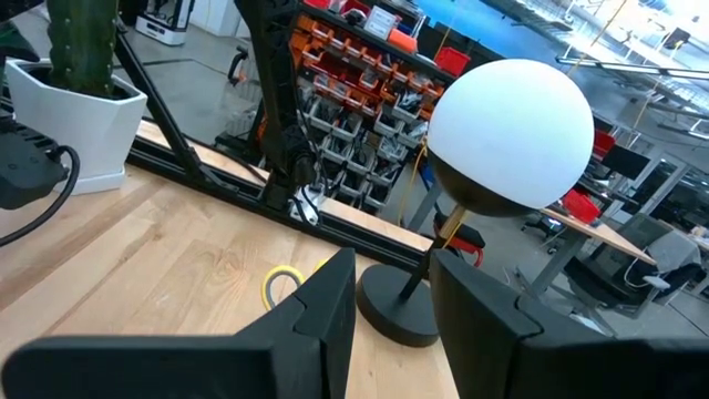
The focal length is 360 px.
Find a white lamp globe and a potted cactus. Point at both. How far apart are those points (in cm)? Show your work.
White lamp globe: pixel (511, 129), depth ~ 39.7 cm
Potted cactus: pixel (74, 103), depth ~ 42.1 cm
Difference across the image ~ 51.0 cm
Depth difference = 42.1 - 39.7 = 2.4 cm
Straight-line distance = sqrt(difference across the image**2 + depth difference**2) = sqrt(51.0**2 + 2.4**2) = 51.1 cm
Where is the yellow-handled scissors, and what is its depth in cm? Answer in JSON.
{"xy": [286, 270], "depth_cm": 53.1}
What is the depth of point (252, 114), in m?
2.77
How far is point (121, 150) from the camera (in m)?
0.50
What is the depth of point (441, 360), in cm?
51.0
